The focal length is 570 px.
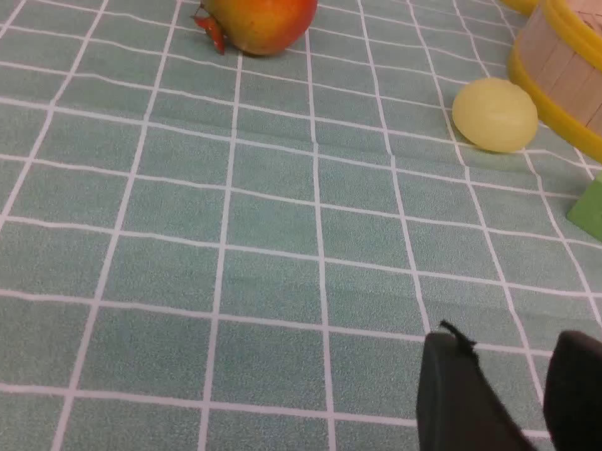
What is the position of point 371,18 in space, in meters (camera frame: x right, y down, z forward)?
(0.057, -0.169, 0.466)

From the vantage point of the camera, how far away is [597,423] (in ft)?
0.320

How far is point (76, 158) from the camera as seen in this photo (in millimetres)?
274

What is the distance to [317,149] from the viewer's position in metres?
0.328

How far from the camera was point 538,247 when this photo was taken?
0.315 meters

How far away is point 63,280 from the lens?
22.5cm

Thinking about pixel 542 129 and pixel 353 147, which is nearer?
pixel 353 147

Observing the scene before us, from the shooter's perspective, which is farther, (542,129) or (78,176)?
(542,129)

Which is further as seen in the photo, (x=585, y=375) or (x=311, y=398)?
(x=311, y=398)

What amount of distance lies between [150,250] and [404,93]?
229mm

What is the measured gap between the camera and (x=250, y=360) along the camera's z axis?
0.726 ft

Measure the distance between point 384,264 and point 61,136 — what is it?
0.565ft

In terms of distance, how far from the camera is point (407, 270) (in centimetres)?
27.8

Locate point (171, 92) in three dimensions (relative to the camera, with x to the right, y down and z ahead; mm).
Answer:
(-76, -78, 330)

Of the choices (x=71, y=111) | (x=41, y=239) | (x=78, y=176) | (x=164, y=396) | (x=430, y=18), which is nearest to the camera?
(x=164, y=396)

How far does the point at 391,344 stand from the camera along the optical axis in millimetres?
244

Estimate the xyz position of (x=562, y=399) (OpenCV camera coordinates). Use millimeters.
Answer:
(49, 33, 108)

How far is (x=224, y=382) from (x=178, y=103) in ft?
0.578

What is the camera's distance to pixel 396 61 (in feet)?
1.399

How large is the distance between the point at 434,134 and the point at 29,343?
26.9 cm

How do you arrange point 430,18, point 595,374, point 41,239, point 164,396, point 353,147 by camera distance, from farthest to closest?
point 430,18 → point 353,147 → point 41,239 → point 164,396 → point 595,374

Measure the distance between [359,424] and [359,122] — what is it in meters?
0.201

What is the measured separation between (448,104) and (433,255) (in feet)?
0.497
